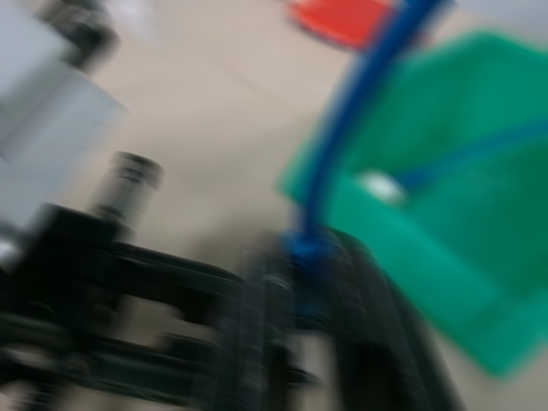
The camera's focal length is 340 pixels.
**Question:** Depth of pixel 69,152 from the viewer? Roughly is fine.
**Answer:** 7 centimetres

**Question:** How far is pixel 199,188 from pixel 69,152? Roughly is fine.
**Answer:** 13 centimetres

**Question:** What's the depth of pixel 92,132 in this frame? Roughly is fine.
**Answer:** 7 centimetres

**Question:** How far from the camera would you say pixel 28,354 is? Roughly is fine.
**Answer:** 9 centimetres

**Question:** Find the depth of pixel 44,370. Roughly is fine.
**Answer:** 10 centimetres

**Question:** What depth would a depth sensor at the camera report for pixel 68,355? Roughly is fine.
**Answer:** 10 centimetres

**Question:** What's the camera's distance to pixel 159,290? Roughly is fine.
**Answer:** 12 centimetres

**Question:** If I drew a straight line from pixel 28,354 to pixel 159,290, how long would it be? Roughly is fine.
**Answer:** 4 centimetres

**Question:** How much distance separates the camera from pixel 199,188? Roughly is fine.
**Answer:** 19 centimetres

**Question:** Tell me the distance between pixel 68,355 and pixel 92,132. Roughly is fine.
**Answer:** 7 centimetres

